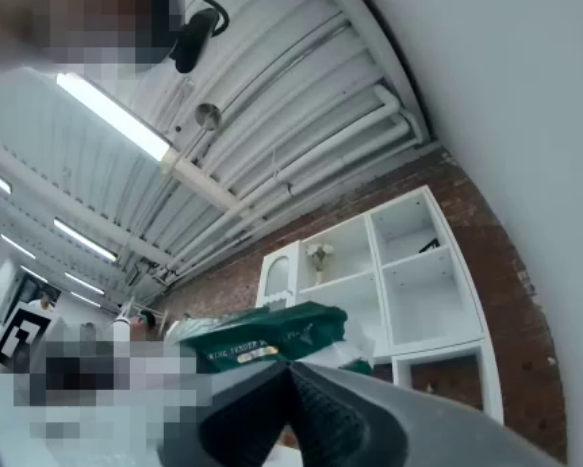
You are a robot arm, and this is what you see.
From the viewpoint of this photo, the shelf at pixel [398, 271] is 0.8 meters away.
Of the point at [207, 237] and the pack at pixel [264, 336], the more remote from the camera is the point at [207, 237].
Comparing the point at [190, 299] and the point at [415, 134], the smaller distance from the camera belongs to the point at [415, 134].
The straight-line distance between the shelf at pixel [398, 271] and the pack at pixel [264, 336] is 0.8 meters.
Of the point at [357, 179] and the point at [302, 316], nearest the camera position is the point at [302, 316].
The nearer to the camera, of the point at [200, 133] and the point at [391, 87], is the point at [391, 87].
